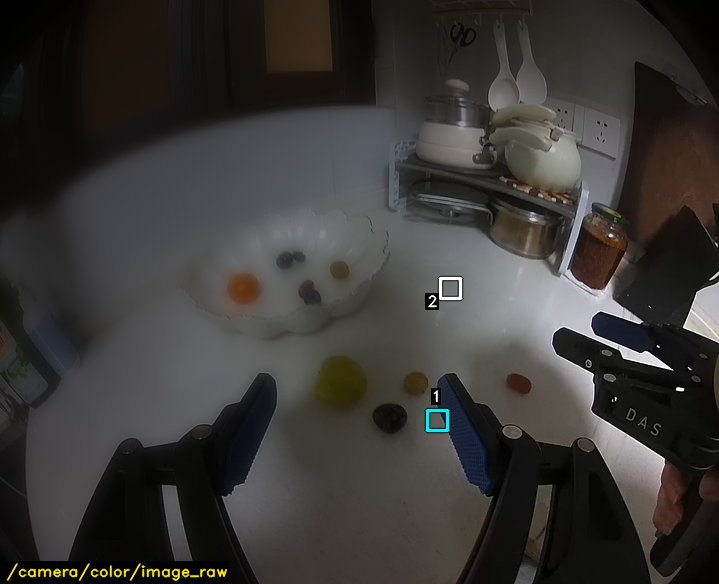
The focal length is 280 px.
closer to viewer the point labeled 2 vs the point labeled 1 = the point labeled 1
